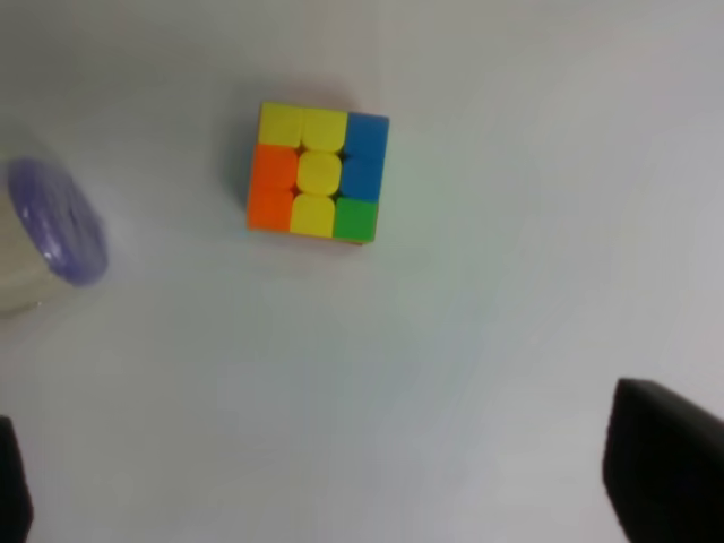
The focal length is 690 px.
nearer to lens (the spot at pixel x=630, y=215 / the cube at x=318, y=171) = the cube at x=318, y=171
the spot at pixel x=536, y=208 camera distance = 360 mm
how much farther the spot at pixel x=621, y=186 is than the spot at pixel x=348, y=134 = 63 mm
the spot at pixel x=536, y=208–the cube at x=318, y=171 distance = 125 mm
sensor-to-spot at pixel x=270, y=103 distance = 297 mm
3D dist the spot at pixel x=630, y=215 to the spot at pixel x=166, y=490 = 281 mm
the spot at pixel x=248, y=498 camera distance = 368 mm
